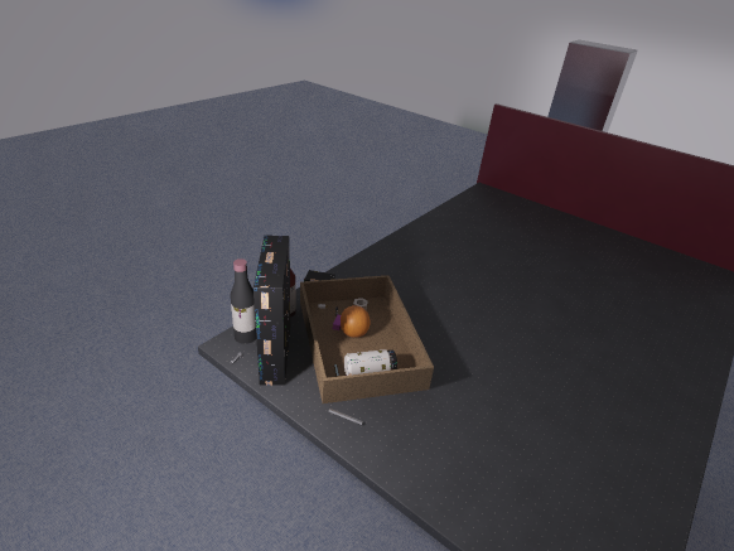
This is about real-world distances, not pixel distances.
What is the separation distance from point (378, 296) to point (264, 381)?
0.46 metres

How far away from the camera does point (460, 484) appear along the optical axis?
97.6 centimetres

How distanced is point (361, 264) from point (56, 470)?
4.575ft

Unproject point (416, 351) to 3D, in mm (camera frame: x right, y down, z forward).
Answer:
(124, 190, 1223)

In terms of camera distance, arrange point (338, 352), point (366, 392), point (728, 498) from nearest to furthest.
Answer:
point (366, 392) → point (338, 352) → point (728, 498)

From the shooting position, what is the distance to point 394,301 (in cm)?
138.0

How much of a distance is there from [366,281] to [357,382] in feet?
1.27

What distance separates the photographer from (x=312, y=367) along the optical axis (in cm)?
120.8

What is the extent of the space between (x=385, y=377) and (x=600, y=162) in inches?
52.74

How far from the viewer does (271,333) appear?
3.474 feet

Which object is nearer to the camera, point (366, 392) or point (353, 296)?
point (366, 392)

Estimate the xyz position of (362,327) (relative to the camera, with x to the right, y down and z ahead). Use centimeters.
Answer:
(-1.2, 13.4, 126.3)

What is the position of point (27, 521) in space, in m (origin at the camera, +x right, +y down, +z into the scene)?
(-1.164, 0.843, 1.651)

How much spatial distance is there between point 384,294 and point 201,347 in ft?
1.77

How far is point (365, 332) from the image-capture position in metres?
1.28

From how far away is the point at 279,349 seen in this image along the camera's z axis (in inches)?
42.81

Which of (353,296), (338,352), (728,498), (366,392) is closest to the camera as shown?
(366,392)

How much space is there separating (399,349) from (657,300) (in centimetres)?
90.2

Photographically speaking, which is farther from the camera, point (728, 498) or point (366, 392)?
point (728, 498)

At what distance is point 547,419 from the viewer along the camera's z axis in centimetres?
113.4

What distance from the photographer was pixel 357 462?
99.8 cm

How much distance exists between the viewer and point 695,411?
119.2 centimetres
